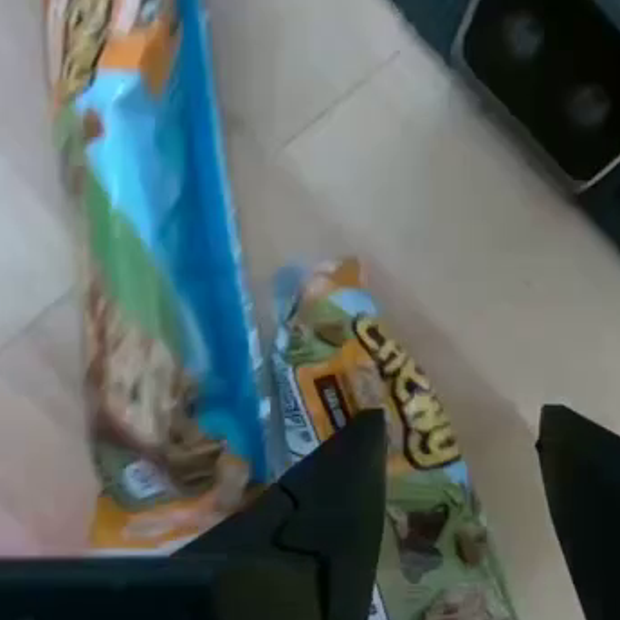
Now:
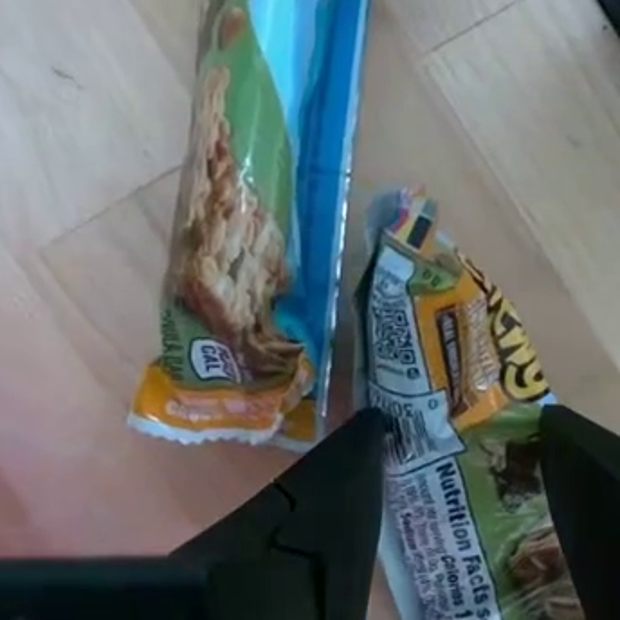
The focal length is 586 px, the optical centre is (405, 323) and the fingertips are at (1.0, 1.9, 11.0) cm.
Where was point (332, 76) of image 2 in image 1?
[200, 178]
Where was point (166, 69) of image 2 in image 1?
[46, 217]
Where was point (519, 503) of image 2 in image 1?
[421, 574]
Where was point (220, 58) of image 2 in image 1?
[80, 204]
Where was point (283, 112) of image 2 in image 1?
[144, 242]
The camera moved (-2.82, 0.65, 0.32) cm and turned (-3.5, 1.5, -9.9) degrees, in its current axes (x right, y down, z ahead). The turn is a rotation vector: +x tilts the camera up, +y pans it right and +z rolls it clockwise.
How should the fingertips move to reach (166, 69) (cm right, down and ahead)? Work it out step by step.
In image 1: (46, 217)
Lens distortion: small
With the camera's turn undone = (46, 217) rotated by (3.5, -1.5, 9.9) degrees = (46, 114)
Disparity in x = 46 - 166 = -120 px
Pixels from centre = 46 - 405 = -359 px
Depth = (focal length × move right - pixels from centre × move ahead) / disparity = (586 × (-2.82) - (-359) × 0.32) / (-120) = (-1652.52 - (-114.88)) / (-120) = -1537.64 / (-120) = 12.8 cm
Right of the camera = (x - centre x) × depth / focal length = (166 - 405) × 12.8 / 586 = -5.2 cm
Down from the camera = (y - centre y) × depth / focal length = (69 - 323) × 12.8 / 586 = -5.5 cm
From the fingertips = (right, down, depth) - fingertips = (-5.2, -5.5, 12.8) - (1.0, 1.9, 11.0) = (-6.2, -7.4, 1.8) cm
Between the fingers? no
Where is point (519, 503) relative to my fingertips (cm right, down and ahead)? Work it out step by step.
In image 1: (421, 574)
Lens distortion: small
With the camera's turn undone = (421, 574) rotated by (3.5, -1.5, 9.9) degrees = (366, 531)
Disparity in x = 366 - 519 = -153 px
Pixels from centre = 366 - 405 = -39 px
Depth = (focal length × move right - pixels from centre × move ahead) / disparity = (586 × (-2.82) - (-39) × 0.32) / (-153) = (-1652.52 - (-12.48)) / (-153) = -1640.04 / (-153) = 10.7 cm
Right of the camera = (x - centre x) × depth / focal length = (519 - 405) × 10.7 / 586 = 2.1 cm
Down from the camera = (y - centre y) × depth / focal length = (503 - 323) × 10.7 / 586 = 3.3 cm
From the fingertips = (right, down, depth) - fingertips = (2.1, 3.3, 10.7) - (1.0, 1.9, 11.0) = (1.1, 1.4, -0.3) cm
Between the fingers? maybe
